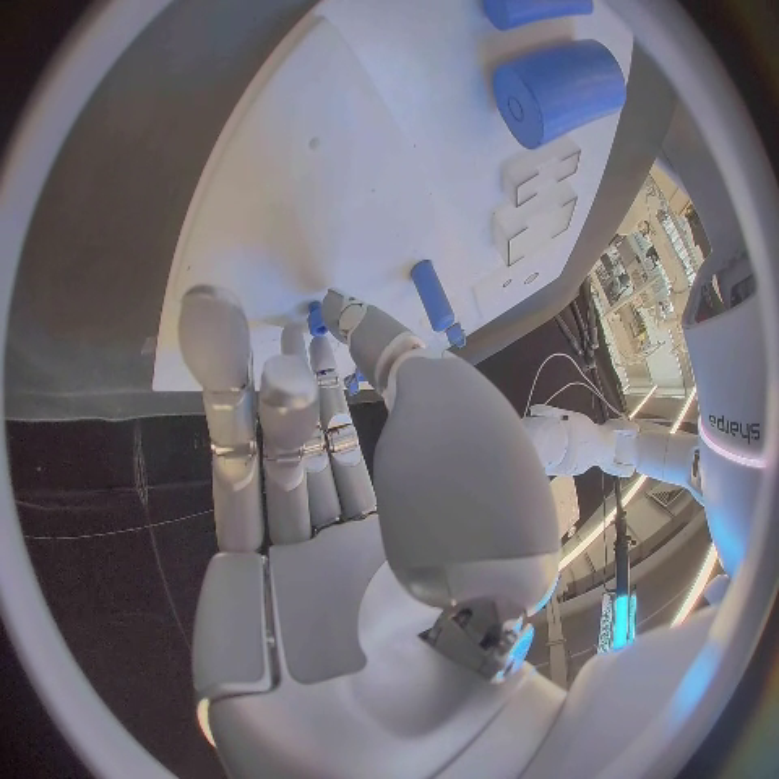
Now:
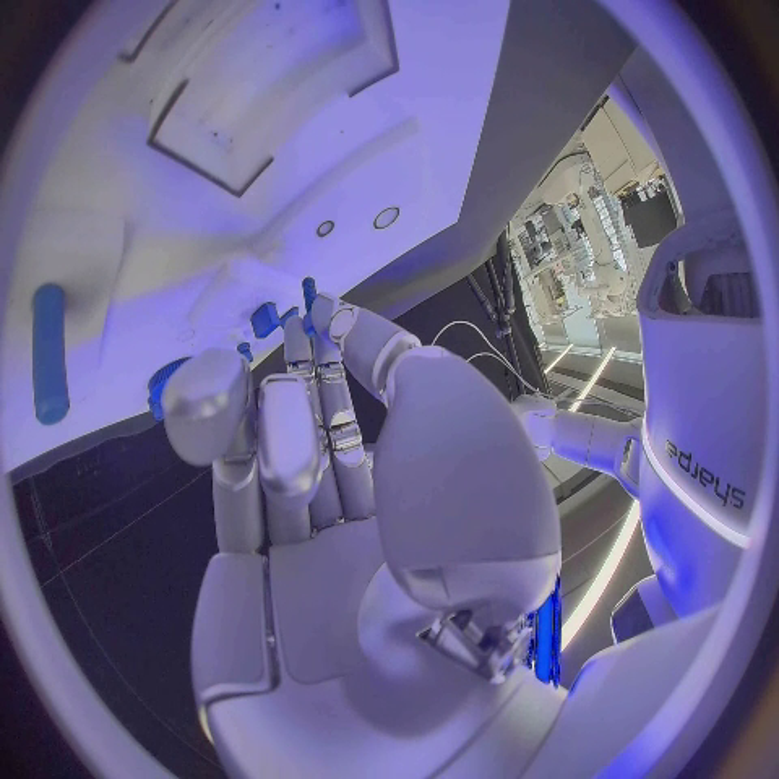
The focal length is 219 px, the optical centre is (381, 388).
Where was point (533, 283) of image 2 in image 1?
[613, 320]
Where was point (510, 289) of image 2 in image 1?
[593, 325]
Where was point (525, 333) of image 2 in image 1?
[608, 372]
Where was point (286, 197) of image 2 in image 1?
[501, 265]
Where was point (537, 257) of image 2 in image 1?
[616, 291]
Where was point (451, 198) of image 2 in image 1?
[560, 262]
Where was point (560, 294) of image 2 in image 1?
[641, 330]
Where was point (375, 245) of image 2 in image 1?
[516, 293]
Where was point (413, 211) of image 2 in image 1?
[540, 272]
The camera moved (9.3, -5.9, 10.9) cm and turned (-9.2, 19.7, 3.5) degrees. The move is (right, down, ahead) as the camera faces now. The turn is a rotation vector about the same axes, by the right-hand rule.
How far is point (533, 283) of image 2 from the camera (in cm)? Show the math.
In image 1: (613, 320)
Lens distortion: too large to triangulate
Depth by eye: about 307.4 cm
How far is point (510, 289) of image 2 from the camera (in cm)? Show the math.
In image 1: (593, 325)
Lens distortion: too large to triangulate
Depth by eye: about 60.2 cm
